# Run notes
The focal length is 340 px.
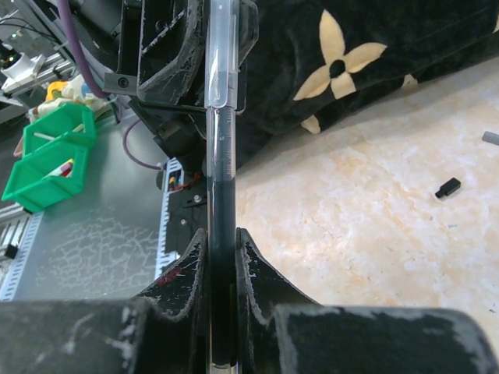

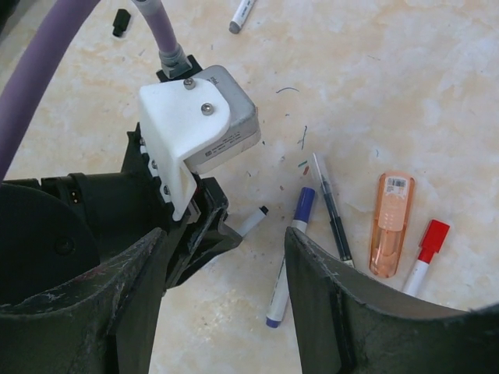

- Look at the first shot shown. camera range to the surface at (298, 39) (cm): 50.7
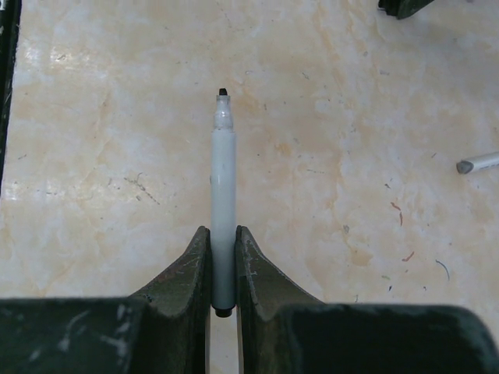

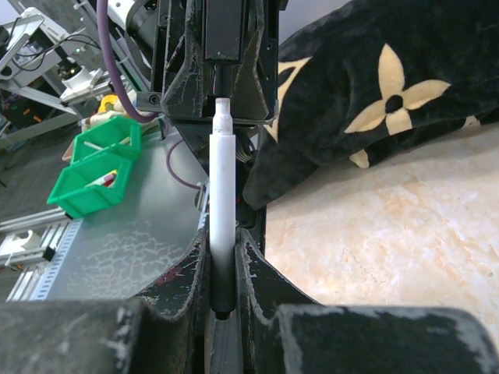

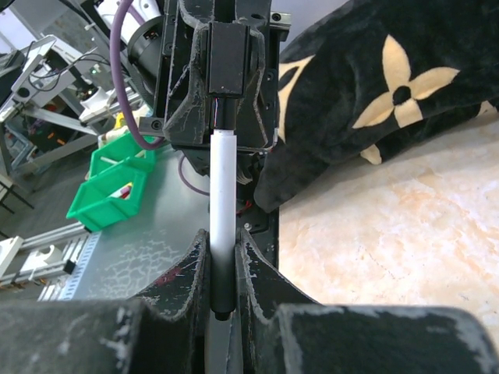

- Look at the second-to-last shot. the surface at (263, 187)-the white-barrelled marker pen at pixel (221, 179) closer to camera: white-barrelled marker pen at pixel (221, 179)
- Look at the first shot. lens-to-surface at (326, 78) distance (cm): 52.3
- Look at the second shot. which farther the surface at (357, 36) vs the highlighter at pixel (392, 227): surface at (357, 36)
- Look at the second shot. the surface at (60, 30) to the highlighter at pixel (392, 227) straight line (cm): 25.9
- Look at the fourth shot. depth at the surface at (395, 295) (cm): 43.8
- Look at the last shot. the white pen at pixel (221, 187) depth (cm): 11.5
